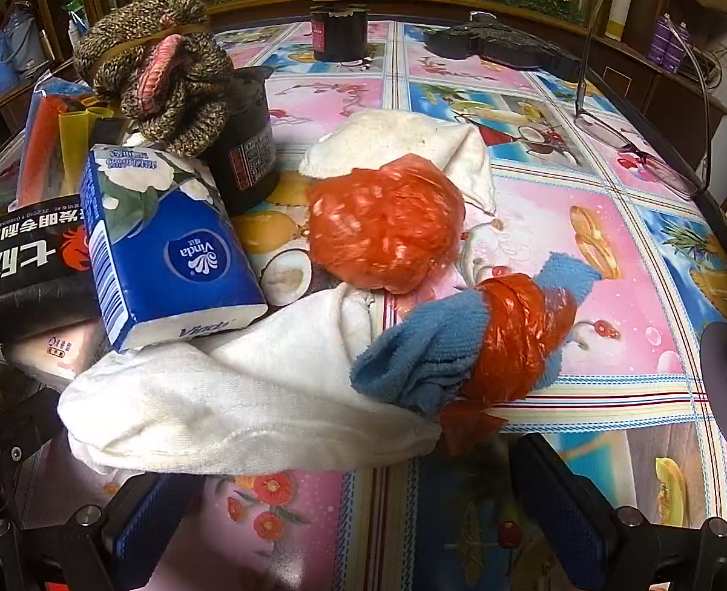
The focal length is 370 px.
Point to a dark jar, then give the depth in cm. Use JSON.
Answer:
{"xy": [339, 31], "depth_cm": 30.3}

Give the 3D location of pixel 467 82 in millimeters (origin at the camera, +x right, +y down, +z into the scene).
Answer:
(98, -204, 302)

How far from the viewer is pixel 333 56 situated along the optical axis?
0.325 m

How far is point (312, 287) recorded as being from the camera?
0.150m

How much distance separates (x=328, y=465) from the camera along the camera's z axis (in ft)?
0.324

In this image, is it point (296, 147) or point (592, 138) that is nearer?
point (296, 147)

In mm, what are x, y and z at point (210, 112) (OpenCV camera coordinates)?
(-59, -73, 125)

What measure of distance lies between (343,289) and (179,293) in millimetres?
60

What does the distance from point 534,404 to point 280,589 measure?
0.346 ft

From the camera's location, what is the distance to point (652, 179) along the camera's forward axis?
0.219m

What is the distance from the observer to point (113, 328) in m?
0.089

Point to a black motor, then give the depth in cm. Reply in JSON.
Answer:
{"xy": [243, 152], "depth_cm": 15.6}

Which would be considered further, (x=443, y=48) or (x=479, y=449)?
(x=443, y=48)

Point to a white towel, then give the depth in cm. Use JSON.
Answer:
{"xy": [243, 400], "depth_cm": 9.5}

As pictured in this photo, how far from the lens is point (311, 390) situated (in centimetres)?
11.1

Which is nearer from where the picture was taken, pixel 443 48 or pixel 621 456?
pixel 621 456

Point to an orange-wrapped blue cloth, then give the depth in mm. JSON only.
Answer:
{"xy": [472, 340], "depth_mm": 101}

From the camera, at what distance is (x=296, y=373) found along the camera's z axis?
0.114 meters

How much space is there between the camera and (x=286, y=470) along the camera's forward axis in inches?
4.18

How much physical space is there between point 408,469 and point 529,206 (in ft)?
0.500

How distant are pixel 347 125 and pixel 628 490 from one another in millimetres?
207

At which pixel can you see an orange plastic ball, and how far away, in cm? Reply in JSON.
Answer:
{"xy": [388, 225], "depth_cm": 13.0}

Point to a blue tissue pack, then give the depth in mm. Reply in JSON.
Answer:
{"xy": [169, 248], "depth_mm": 103}
